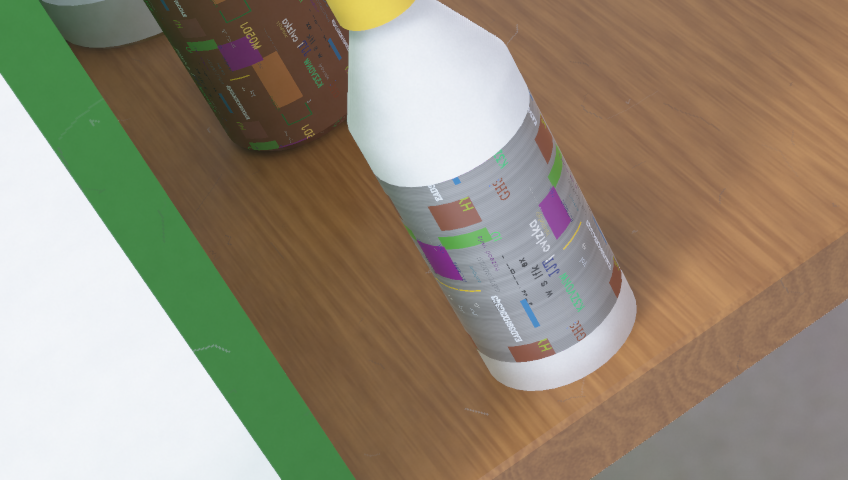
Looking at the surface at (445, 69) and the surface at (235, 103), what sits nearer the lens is the surface at (445, 69).
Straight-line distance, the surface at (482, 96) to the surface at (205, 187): 28.4 centimeters.
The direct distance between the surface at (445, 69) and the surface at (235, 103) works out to 25.4 centimeters.
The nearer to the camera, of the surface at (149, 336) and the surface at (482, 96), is the surface at (482, 96).
